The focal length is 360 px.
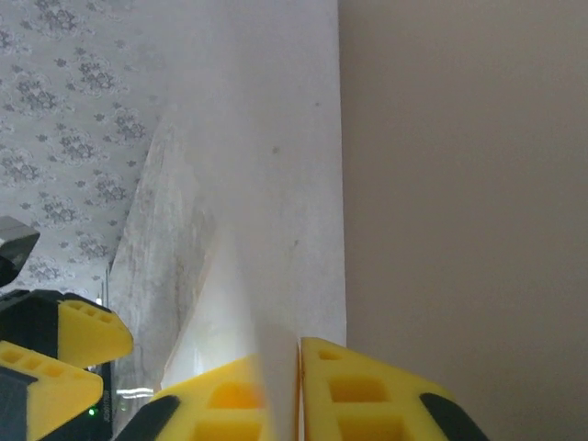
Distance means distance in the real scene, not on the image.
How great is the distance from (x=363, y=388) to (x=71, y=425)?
454 mm

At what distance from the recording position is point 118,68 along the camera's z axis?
1.787ft

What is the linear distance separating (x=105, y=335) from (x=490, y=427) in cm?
27.3

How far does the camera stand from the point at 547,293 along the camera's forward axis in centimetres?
8.3

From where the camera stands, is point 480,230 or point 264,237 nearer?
point 480,230

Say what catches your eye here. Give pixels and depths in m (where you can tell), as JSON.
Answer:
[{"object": "thin white sheet", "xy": [267, 184]}, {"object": "folder", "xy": [459, 184], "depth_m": 0.107}]

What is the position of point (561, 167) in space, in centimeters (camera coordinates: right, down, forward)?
(6.4, -1.3, 8.6)

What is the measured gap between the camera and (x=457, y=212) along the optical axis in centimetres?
10.6

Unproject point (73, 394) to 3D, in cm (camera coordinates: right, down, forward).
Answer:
(-12.8, 10.0, 20.5)

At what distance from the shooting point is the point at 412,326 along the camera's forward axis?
11.0 cm

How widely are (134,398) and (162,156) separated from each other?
11.30 inches

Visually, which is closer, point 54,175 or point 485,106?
point 485,106

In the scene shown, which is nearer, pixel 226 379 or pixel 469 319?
pixel 226 379

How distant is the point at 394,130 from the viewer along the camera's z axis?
0.441 feet

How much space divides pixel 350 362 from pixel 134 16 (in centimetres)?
61.4

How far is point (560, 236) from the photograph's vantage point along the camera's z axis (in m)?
0.08

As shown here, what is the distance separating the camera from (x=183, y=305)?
0.28 m

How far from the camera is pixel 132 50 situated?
0.54 m
